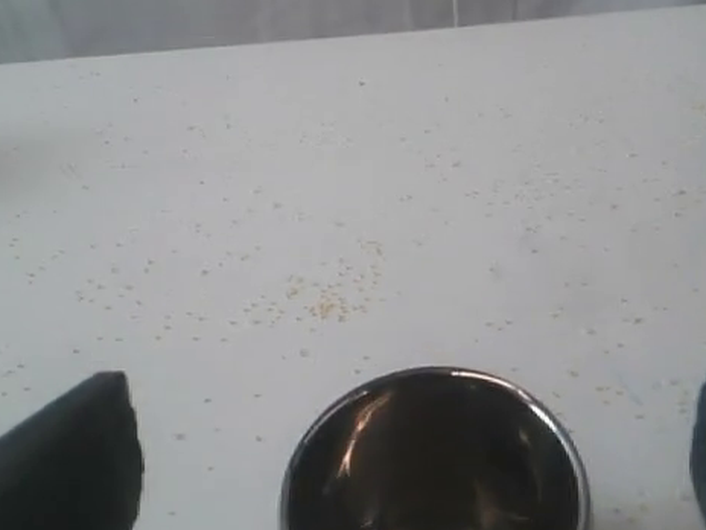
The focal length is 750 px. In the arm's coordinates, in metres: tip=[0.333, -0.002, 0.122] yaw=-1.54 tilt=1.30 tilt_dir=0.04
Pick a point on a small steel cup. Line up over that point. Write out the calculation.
Small steel cup: pixel (434, 492)
Going straight down, the gripper lands: below the image
Gap right in the image ≈ 0.004 m
Gap up in the image ≈ 0.044 m
Image right, in the arm's axes = (cos(yaw), sin(yaw)) = (cos(-1.54), sin(-1.54)) = (0.031, -1.000)
Image up, in the arm's axes = (-sin(yaw), cos(yaw)) = (1.000, 0.031)
Move = gap right × image right + gap up × image up = 0.004 × (0.031, -1.000) + 0.044 × (1.000, 0.031) = (0.044, -0.003) m
New position = tip + move = (0.333, -0.002) + (0.044, -0.003) = (0.377, -0.005) m
Distance to move = √(0.044² + (-0.003)²) = 0.044 m
Lined up already (within 0.02 m)? 0.044 ≥ 0.02, so no
